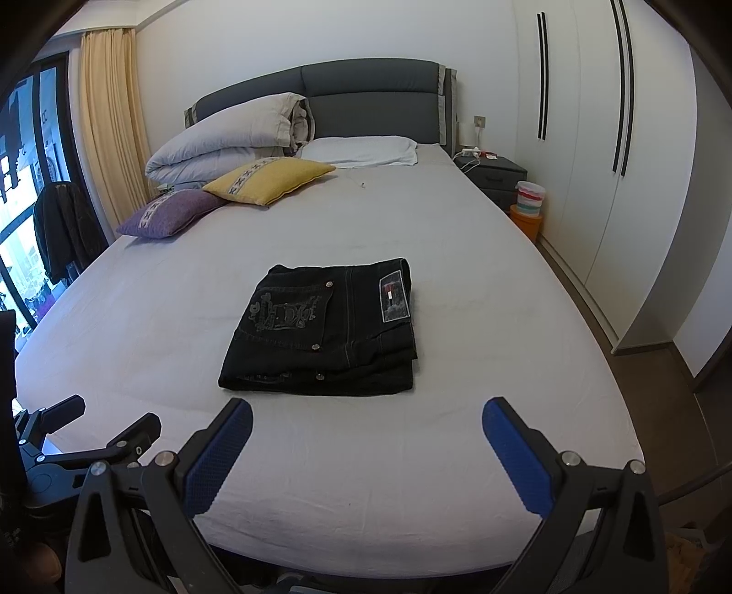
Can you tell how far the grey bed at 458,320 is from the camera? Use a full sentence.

The camera is separated from the grey bed at 458,320 by 0.410 m.

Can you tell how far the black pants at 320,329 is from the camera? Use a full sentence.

The camera is separated from the black pants at 320,329 by 0.369 m.

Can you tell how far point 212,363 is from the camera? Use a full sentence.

The camera is separated from point 212,363 by 0.368 m.

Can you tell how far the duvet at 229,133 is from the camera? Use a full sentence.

The camera is separated from the duvet at 229,133 by 1.142 m.

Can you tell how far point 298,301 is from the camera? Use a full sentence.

The camera is separated from point 298,301 by 0.415 m.

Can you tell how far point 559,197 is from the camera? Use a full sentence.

The camera is separated from point 559,197 by 1.495 m.

